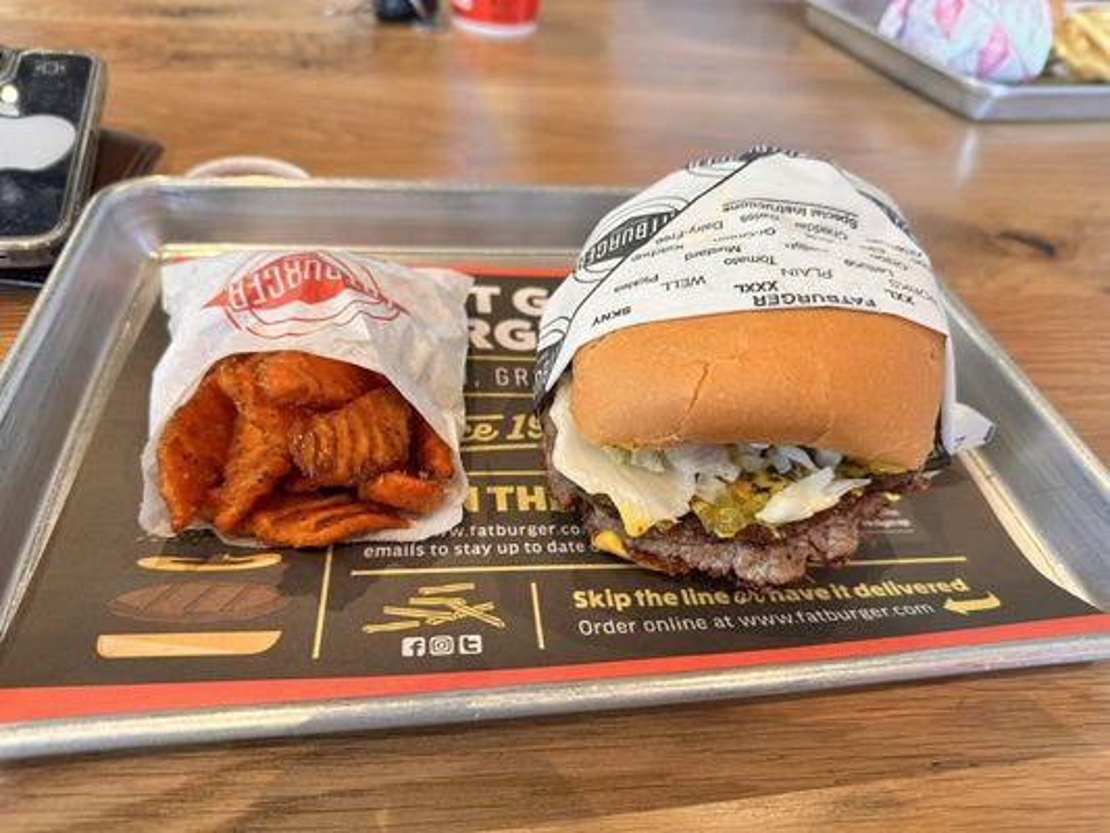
[INFO] lens-to-top bun at pixel (767, 384) distance (centimetres): 27.6
[INFO] lens-to-white paper with red logo at pixel (319, 325) distance (centimetres): 32.7
[INFO] lens-to-printed burger wrapper at pixel (748, 261) distance (centimetres): 29.3
[INFO] lens-to-burger at pixel (742, 438) distance (centimetres): 28.3
[INFO] lens-to-beef patty at pixel (748, 544) distance (centimetres): 30.4
[INFO] lens-to-surface at (290, 215) distance (centimetres): 41.4
[INFO] depth reading for the surface at (657, 546) (centimetres): 30.5
[INFO] viewer distance to the shredded lettuce at pixel (704, 480) (centimetres): 30.2
